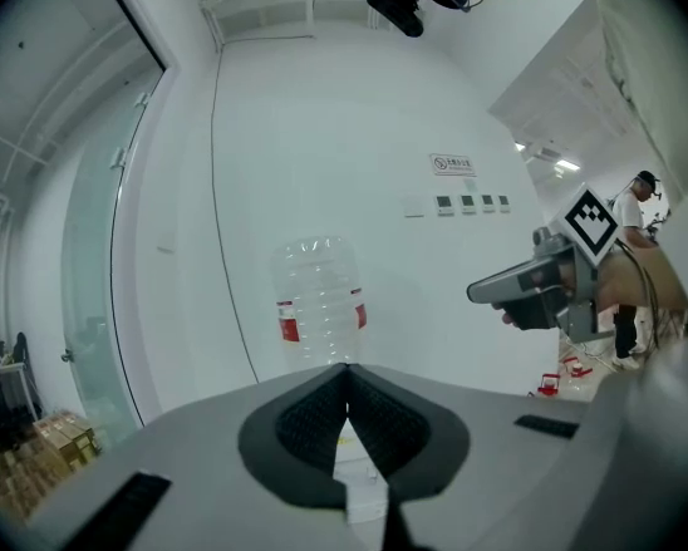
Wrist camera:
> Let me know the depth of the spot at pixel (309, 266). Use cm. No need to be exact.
Approximately 43 centimetres.
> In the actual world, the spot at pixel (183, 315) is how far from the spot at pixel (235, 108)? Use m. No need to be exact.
Approximately 1.03 metres.
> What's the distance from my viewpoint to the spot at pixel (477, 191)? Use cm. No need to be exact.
Approximately 79 centimetres.
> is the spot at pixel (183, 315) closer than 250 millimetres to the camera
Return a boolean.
False
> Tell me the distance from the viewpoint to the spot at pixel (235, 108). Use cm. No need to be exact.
Approximately 69 centimetres.
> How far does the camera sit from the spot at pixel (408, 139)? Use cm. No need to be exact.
Approximately 77 centimetres.
